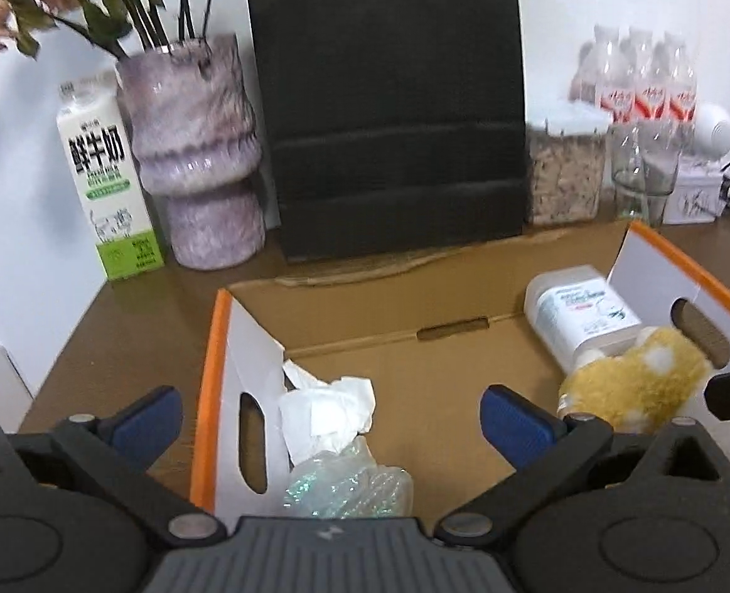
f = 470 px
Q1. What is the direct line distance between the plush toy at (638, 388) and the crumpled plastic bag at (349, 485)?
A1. My estimate is 162 millimetres.

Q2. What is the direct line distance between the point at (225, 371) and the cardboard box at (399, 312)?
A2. My estimate is 145 millimetres.

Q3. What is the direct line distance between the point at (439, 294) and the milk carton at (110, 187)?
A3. My estimate is 358 millimetres.

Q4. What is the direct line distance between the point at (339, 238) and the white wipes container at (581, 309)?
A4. My estimate is 256 millimetres.

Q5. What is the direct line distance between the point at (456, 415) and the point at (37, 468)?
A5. My estimate is 254 millimetres.

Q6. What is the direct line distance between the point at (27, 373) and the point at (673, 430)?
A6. My estimate is 932 millimetres.

